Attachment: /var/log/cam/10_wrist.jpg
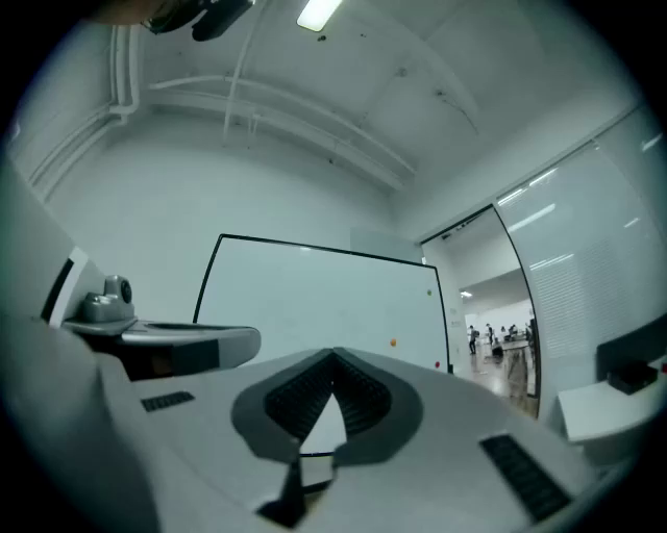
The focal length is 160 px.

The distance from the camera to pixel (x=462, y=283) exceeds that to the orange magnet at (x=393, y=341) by 2.17 metres.
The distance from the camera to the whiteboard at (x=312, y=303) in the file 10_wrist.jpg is 0.62 metres.
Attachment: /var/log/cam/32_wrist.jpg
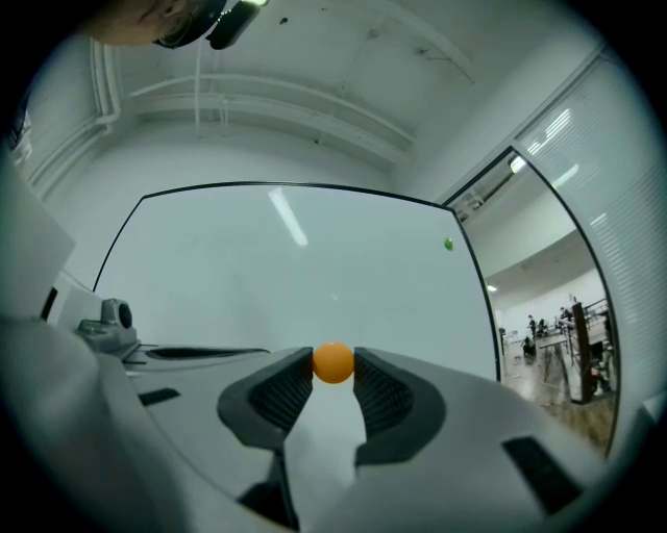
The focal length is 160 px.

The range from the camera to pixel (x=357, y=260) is 0.32 metres.
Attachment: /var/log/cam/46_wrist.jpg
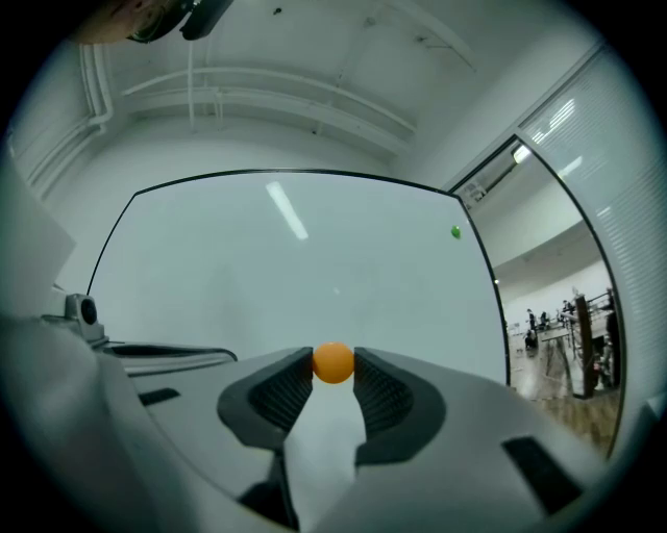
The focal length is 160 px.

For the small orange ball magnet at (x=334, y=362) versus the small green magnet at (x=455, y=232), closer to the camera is the small orange ball magnet.
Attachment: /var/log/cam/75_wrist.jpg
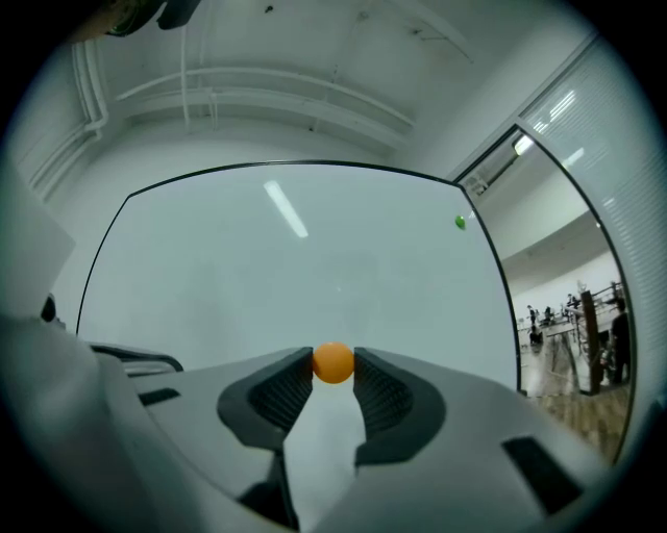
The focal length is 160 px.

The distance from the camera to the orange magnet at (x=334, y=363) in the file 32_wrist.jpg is 0.10 metres.
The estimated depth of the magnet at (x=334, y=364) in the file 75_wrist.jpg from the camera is 0.10 metres.
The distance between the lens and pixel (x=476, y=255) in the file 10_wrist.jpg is 2.61 metres.
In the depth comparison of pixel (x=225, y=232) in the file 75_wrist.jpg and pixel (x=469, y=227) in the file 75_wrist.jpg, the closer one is pixel (x=225, y=232) in the file 75_wrist.jpg.
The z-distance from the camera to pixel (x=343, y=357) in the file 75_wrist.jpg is 0.10 metres.
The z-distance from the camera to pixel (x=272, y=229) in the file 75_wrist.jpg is 0.26 metres.
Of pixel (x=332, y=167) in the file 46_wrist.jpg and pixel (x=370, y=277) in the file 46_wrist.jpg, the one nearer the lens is pixel (x=370, y=277) in the file 46_wrist.jpg.
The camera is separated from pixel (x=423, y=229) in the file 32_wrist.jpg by 0.39 metres.
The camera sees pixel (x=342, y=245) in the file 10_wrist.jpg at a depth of 1.49 metres.
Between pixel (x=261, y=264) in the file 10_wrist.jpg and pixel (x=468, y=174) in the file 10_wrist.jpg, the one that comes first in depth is pixel (x=261, y=264) in the file 10_wrist.jpg.
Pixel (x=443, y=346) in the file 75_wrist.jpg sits 0.20 metres from the camera.
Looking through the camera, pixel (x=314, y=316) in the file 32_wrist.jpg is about 0.26 metres away.
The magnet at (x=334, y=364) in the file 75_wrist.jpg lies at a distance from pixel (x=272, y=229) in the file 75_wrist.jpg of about 0.23 metres.
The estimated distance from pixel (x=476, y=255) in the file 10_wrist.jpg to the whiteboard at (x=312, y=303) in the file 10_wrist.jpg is 3.61 metres.
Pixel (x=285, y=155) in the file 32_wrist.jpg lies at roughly 1.34 metres from the camera.
